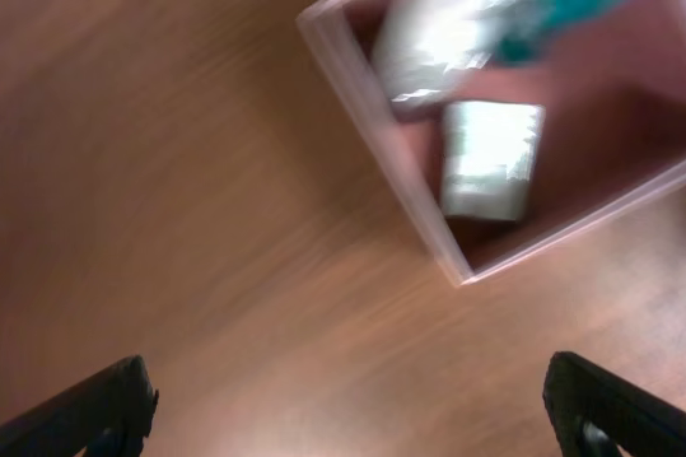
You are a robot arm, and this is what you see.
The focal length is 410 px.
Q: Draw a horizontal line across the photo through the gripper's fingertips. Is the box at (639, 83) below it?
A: nope
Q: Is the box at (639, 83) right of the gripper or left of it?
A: right
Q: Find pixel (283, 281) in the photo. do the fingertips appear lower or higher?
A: lower
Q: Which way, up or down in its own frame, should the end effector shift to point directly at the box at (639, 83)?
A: up
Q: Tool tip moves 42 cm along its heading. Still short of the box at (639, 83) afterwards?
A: nope
